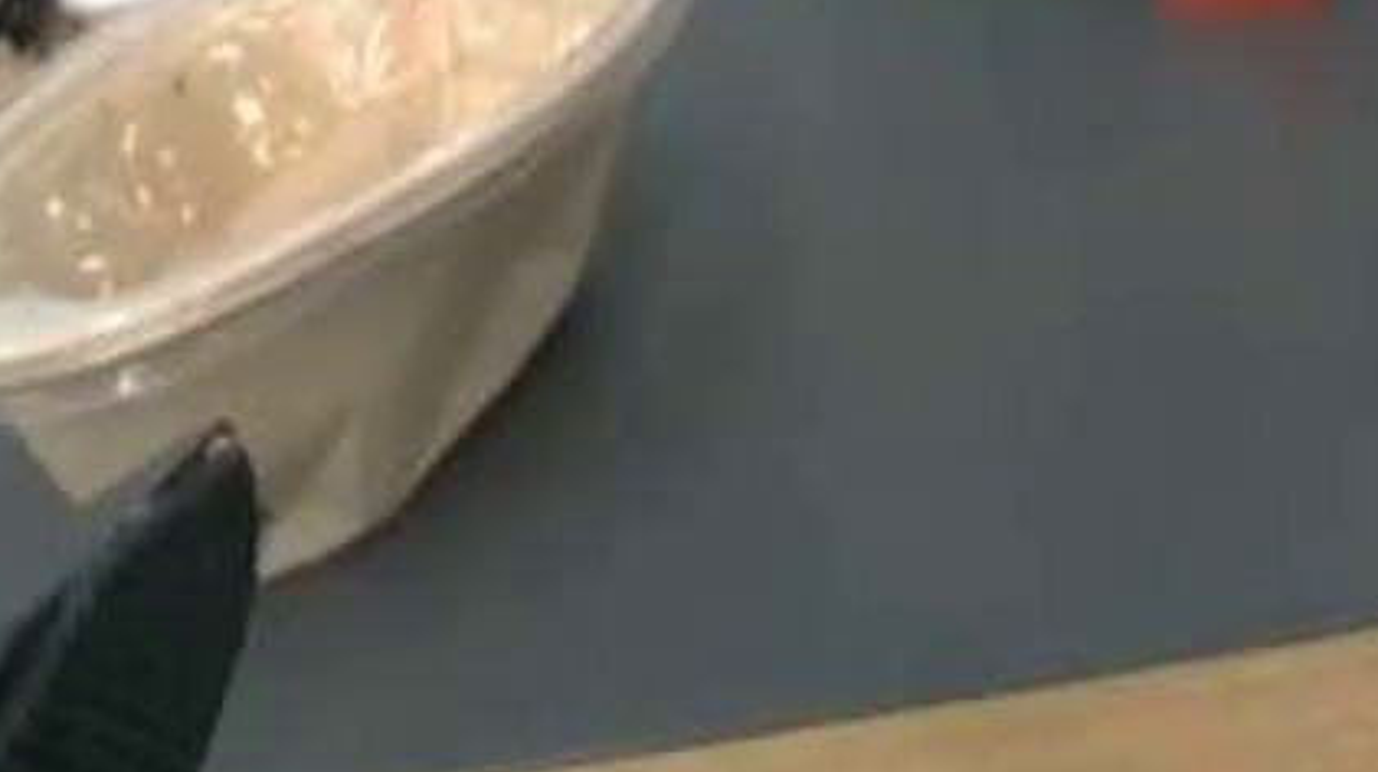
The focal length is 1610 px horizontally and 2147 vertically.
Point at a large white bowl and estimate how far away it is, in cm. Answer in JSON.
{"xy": [266, 260], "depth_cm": 26.8}
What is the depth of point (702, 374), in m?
0.371
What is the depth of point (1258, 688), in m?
0.258
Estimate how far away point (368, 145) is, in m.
0.413
